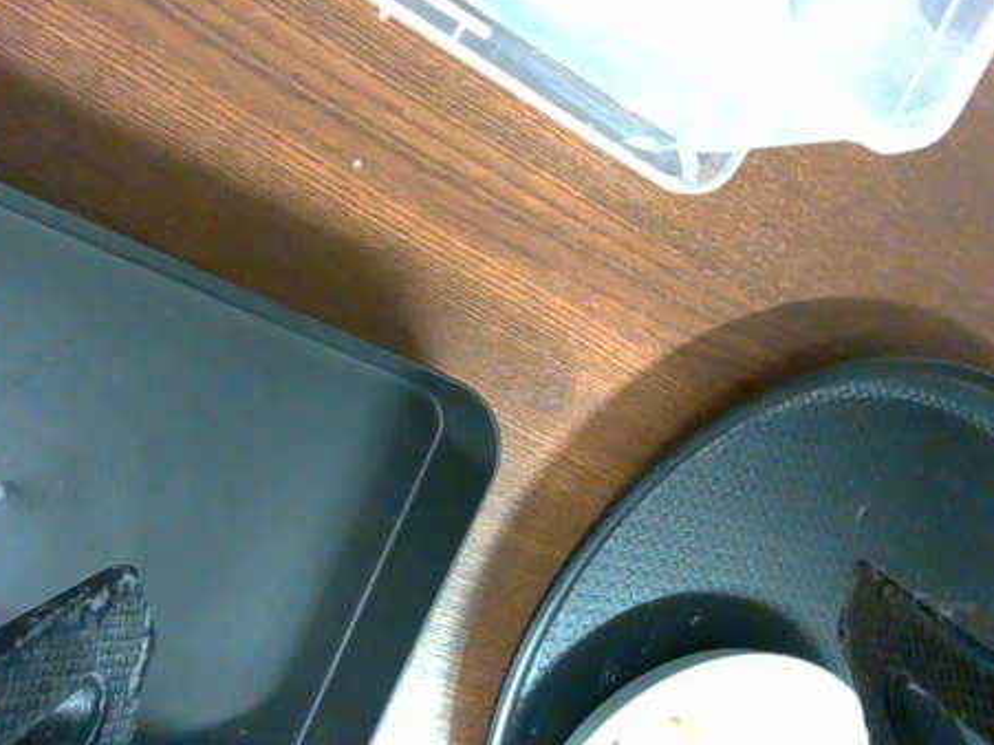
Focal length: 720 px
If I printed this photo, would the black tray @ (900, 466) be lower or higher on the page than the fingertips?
Higher
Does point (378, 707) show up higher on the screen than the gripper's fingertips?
No
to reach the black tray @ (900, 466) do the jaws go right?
Yes
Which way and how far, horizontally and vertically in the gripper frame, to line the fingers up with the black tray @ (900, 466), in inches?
Right 7.4 inches / down 4.9 inches
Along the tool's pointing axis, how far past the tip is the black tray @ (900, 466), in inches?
8.1 inches
